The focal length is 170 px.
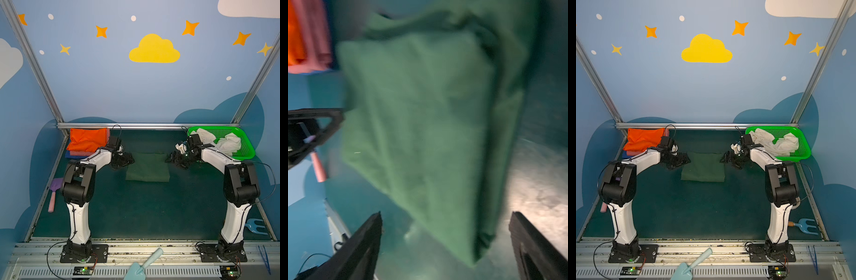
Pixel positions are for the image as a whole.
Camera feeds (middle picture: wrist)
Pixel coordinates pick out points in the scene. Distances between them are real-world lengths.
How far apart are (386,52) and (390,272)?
1.264ft

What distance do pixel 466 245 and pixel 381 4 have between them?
0.26 meters

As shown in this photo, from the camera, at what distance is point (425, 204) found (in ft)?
0.62

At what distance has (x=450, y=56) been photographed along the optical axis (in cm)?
11.9

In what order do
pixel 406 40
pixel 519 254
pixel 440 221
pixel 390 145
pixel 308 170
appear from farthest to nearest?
pixel 308 170 > pixel 390 145 > pixel 440 221 > pixel 406 40 > pixel 519 254

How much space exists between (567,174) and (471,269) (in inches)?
5.77

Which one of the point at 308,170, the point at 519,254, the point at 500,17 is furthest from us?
the point at 308,170

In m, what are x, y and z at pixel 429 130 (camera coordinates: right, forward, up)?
(0.002, 0.150, 0.009)

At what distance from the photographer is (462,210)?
0.15 m

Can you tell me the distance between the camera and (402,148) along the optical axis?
0.19 metres

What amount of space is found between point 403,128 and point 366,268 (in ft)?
0.38

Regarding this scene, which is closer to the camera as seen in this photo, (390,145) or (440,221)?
(440,221)

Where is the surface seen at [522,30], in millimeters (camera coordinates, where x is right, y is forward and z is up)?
(63, 102, 68)

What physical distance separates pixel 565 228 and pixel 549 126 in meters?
0.07

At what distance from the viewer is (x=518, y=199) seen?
0.436 feet

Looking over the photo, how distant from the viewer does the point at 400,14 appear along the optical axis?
0.578 ft

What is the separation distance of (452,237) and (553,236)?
0.09m

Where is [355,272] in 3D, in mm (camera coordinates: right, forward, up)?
(-31, 78, -53)

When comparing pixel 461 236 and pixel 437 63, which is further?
pixel 461 236

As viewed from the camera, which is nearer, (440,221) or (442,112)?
(442,112)

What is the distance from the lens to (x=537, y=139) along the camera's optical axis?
113mm

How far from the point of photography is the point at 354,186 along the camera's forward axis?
1.347ft

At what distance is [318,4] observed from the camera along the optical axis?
31.8 cm
